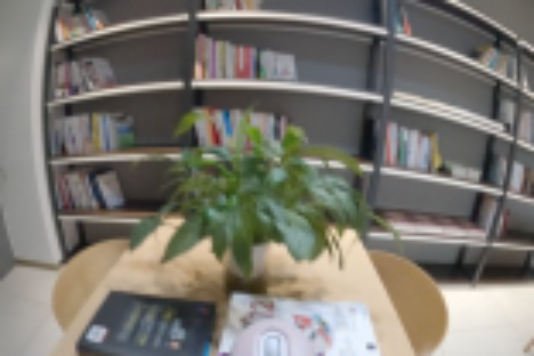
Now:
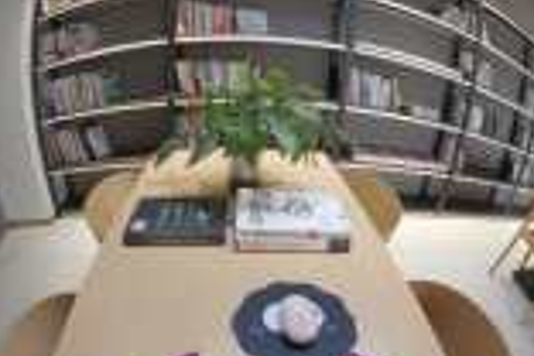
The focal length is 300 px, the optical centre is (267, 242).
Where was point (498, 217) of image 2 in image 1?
[533, 282]
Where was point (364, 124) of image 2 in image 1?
[400, 188]
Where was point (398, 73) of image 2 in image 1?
[438, 128]
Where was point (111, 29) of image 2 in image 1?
[127, 65]
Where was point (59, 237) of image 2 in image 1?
hidden
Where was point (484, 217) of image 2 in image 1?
[520, 284]
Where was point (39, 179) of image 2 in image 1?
[46, 222]
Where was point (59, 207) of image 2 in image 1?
[68, 252]
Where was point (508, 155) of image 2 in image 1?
out of view
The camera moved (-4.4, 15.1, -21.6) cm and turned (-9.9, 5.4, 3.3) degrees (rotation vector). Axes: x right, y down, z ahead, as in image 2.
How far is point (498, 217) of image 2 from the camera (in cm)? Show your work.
In image 1: (533, 282)
Lens distortion: too large to triangulate
Depth by eye ≈ 249.9 cm
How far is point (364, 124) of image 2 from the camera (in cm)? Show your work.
In image 1: (400, 188)
Lens distortion: too large to triangulate
Depth by eye ≈ 220.5 cm
